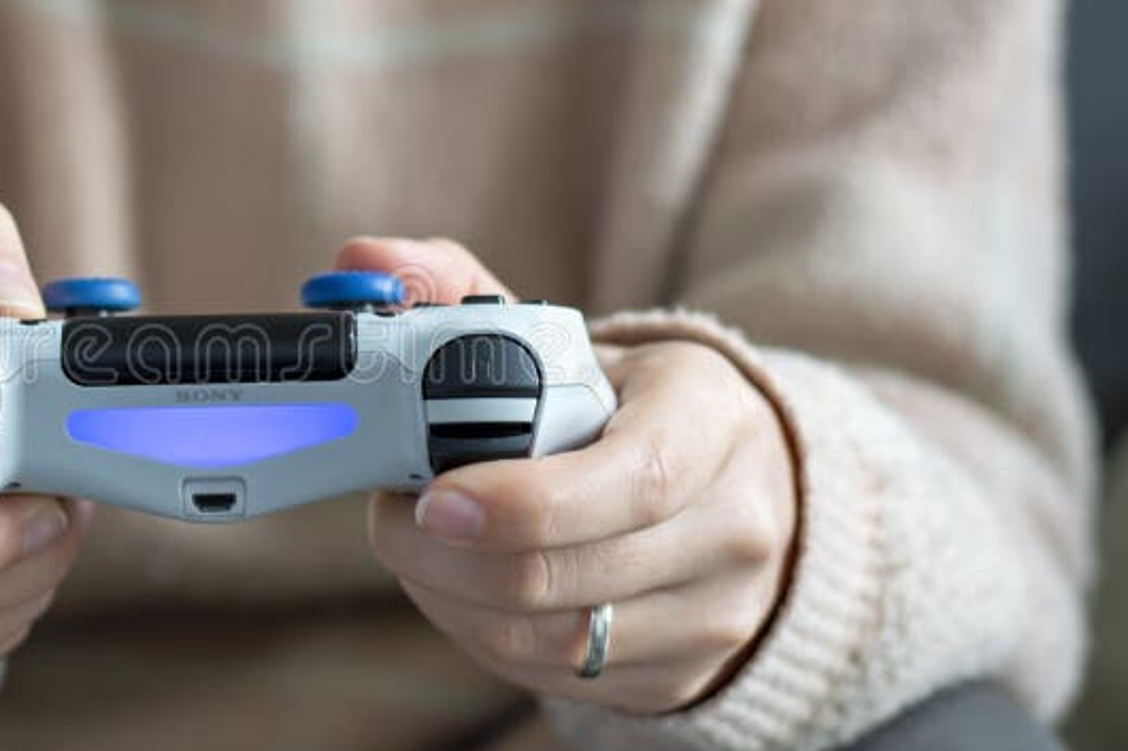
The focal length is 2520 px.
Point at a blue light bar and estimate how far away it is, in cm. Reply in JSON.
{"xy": [213, 430], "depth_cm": 52.1}
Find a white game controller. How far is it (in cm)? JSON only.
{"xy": [211, 401], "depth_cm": 51.4}
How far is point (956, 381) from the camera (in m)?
0.697
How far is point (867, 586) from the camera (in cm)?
59.1
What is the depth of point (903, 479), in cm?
60.4
